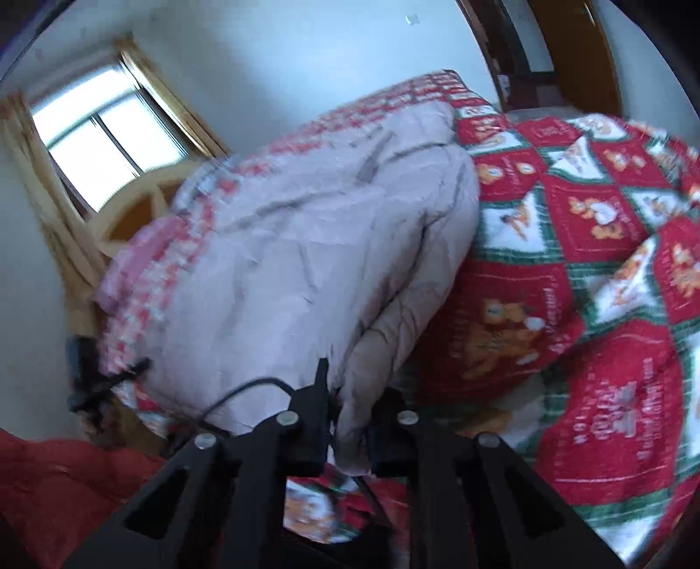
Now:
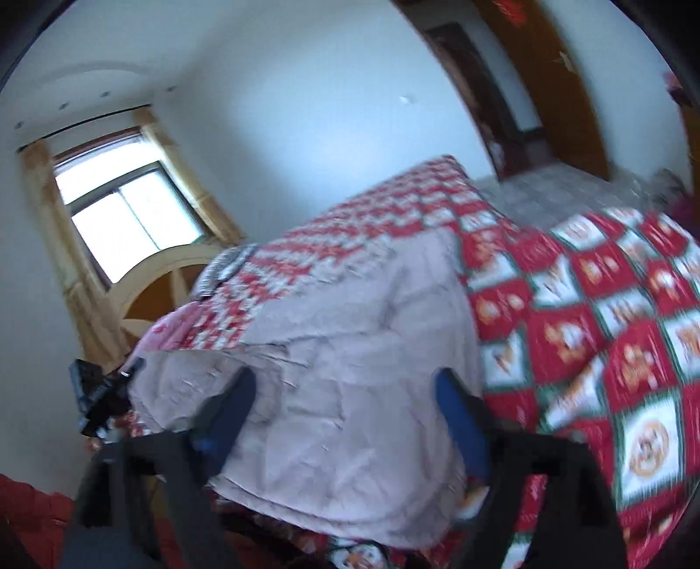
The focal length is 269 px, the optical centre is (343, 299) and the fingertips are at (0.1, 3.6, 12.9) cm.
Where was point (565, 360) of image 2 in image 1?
[602, 237]
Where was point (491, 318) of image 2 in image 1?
[495, 180]
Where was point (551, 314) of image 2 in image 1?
[573, 186]
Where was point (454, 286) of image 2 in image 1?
[452, 142]
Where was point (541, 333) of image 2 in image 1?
[563, 201]
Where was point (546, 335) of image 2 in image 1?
[570, 204]
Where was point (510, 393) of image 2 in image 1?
[529, 265]
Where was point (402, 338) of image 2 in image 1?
[383, 189]
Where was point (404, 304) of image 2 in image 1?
[389, 161]
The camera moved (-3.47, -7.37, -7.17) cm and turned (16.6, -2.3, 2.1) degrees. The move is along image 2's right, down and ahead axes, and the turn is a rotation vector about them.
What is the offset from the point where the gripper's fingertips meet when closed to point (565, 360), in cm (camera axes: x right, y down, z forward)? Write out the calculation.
Same point in image 1: (602, 237)
Lens distortion: too large to triangulate
Depth by eye ≈ 18.5 cm
Right of the camera ≈ 21.2 cm
Down from the camera ≈ 5.9 cm
Offset = (right, down, depth) − fingertips = (21.2, 5.9, 18.5) − (0.1, 3.6, 12.9) = (21.1, 2.3, 5.6) cm
Would closing now pinch that exact spot? no
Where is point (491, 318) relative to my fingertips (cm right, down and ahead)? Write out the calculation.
Same point in image 1: (495, 180)
Lens distortion: too large to triangulate
Depth by eye ≈ 28.4 cm
Right of the camera ≈ 17.5 cm
Down from the camera ≈ 2.3 cm
Offset = (right, down, depth) − fingertips = (17.5, 2.3, 28.4) − (0.1, 3.6, 12.9) = (17.4, -1.3, 15.5) cm
Would closing now pinch that exact spot? no
